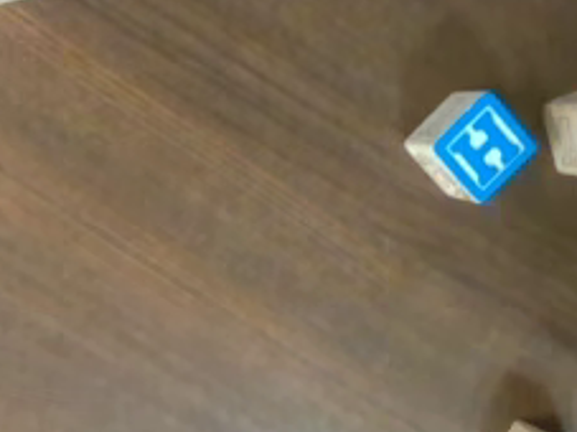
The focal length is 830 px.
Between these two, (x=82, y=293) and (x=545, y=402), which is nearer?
(x=82, y=293)

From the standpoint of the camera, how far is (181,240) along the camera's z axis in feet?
1.05

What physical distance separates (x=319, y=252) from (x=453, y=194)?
0.06 m

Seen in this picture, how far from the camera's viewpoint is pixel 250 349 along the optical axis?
1.084 feet

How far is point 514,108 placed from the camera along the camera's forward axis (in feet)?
1.12

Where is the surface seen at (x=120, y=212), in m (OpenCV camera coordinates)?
(-0.064, -0.001, 0.313)

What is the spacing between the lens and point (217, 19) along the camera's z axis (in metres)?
0.31

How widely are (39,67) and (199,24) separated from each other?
6.1 cm

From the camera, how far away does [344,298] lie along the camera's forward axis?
33.6cm

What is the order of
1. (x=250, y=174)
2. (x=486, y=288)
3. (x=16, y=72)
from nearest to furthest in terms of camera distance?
(x=16, y=72), (x=250, y=174), (x=486, y=288)

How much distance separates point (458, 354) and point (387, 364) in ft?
0.10

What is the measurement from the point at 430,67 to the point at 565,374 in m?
0.14

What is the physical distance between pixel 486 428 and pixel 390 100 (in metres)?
0.15

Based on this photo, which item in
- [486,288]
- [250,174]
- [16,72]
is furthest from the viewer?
[486,288]

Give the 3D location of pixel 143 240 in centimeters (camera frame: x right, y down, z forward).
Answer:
(-5.6, 1.0, 31.6)

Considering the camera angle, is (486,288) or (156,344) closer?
(156,344)

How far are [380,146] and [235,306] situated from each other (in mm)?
85

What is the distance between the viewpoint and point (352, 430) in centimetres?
34.4

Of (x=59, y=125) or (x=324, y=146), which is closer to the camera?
(x=59, y=125)

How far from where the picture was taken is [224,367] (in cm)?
32.9

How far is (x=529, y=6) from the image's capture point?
1.107 ft

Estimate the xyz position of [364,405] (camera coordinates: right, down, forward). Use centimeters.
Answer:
(3.1, 7.9, 34.4)

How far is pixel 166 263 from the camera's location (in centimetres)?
31.9
